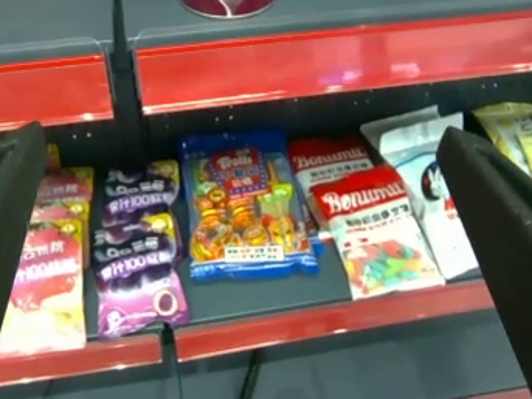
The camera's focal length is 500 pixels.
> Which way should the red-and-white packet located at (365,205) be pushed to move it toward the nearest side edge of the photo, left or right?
right
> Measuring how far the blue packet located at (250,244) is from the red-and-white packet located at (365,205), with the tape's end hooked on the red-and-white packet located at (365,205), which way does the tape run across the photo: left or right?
left
